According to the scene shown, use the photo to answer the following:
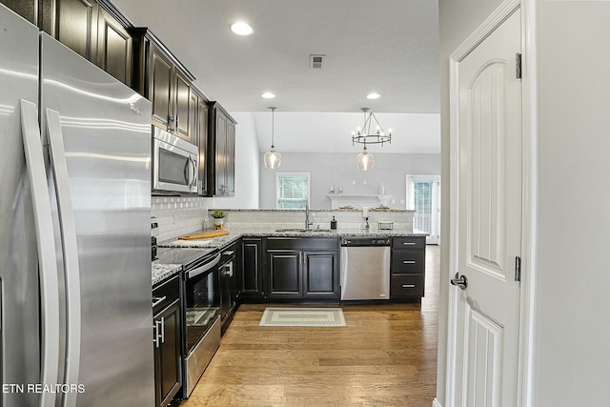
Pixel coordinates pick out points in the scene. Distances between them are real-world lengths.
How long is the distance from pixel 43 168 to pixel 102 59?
47.9 inches

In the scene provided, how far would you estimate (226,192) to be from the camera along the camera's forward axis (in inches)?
158

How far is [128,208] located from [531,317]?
1.42 m

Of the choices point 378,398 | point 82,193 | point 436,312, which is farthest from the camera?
point 436,312

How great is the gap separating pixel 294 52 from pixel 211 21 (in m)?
0.73

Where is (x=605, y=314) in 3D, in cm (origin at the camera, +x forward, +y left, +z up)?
(79, -76, -28)

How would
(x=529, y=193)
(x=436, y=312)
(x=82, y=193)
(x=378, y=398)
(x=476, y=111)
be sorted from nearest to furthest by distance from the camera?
(x=82, y=193), (x=529, y=193), (x=476, y=111), (x=378, y=398), (x=436, y=312)

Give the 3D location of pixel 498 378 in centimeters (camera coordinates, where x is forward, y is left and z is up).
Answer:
(125, -77, -70)

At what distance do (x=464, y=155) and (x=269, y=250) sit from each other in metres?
2.79

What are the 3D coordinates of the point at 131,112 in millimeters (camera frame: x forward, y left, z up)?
(1143, 636, 331)

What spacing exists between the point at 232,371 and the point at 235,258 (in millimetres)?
1424

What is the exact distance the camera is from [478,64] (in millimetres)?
1384

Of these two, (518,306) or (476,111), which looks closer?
(518,306)

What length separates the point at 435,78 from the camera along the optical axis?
3207 millimetres

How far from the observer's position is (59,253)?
0.78 meters

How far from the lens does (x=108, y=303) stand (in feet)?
3.25

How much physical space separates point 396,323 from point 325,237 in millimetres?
1244

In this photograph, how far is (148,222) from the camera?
4.10 ft

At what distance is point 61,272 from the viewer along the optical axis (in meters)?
0.78

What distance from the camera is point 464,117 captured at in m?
1.51

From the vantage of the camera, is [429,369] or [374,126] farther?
[374,126]

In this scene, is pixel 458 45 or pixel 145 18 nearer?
pixel 458 45

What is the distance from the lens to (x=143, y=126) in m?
1.23
